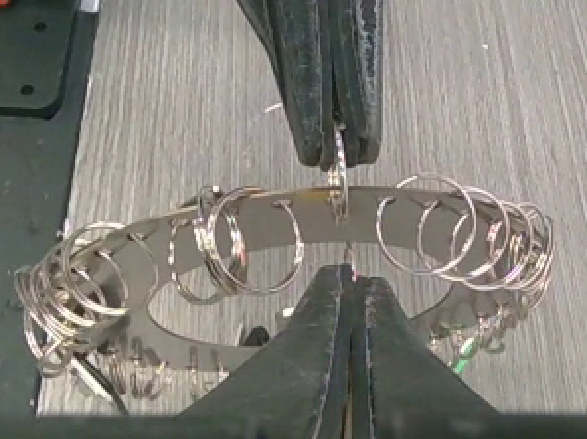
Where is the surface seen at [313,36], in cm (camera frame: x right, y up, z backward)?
(0.4, 3.3, -14.0)

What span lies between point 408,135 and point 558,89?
9.7 cm

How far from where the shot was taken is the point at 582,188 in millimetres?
398

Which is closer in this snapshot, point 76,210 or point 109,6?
point 76,210

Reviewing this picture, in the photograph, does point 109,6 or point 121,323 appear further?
point 109,6

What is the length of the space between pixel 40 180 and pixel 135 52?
0.286 feet

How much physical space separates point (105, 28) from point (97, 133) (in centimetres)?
6.6

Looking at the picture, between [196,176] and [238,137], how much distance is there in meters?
0.03

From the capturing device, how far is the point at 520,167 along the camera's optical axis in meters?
0.40

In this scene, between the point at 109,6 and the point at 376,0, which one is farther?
the point at 109,6

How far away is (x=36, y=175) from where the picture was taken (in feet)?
1.24

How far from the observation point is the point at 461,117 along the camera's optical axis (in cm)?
41.2

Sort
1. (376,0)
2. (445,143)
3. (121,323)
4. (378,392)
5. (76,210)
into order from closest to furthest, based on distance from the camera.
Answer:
(378,392), (376,0), (121,323), (76,210), (445,143)

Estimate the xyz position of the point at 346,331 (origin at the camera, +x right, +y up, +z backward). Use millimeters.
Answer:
(8, -16, -111)

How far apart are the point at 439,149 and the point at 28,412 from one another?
0.23 metres

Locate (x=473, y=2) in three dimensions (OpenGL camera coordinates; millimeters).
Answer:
(107, 129, -450)

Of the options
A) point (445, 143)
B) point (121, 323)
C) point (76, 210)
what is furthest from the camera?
point (445, 143)

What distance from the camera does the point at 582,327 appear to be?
363 millimetres

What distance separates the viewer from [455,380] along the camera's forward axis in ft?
0.30

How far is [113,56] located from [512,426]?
403 mm

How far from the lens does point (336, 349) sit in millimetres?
103

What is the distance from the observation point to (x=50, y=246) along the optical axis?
1.188 ft

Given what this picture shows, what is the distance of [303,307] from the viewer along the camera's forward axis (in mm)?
123
